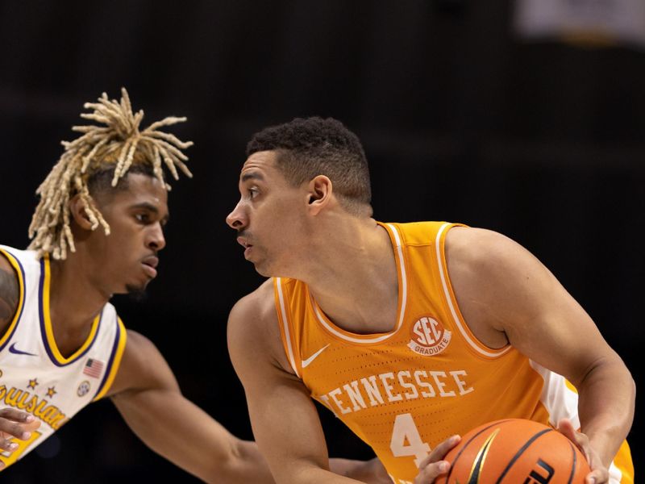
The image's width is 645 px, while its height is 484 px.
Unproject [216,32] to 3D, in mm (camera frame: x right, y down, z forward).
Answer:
(-799, -1576, 14000)

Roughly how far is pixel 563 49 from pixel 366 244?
865cm

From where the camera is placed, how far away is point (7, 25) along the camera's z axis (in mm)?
13648

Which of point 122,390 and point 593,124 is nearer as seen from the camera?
point 122,390

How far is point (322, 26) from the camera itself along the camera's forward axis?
558 inches

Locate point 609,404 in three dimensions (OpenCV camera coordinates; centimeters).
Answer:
(81, 46, 523)

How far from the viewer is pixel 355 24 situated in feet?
46.1

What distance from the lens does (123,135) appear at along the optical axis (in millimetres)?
8117

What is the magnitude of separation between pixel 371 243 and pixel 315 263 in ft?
0.70

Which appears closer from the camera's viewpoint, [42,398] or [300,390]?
[300,390]

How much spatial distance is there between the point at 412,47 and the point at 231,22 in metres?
1.41

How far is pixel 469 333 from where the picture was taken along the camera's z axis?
580cm

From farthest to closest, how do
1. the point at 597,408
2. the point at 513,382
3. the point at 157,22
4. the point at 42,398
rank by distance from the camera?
the point at 157,22
the point at 42,398
the point at 513,382
the point at 597,408

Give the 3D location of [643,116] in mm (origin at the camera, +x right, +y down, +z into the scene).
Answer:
(2548, -994, 14742)

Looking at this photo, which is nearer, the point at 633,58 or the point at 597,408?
the point at 597,408

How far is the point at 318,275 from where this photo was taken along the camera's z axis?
596 centimetres

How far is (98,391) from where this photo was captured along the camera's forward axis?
7.94 meters

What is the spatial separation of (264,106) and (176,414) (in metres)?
6.70

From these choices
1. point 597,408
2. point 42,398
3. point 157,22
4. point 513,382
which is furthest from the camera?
point 157,22

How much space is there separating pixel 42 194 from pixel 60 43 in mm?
6114

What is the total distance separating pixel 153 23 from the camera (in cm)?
1382

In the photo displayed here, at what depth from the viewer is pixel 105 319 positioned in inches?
315

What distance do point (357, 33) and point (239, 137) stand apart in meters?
1.28
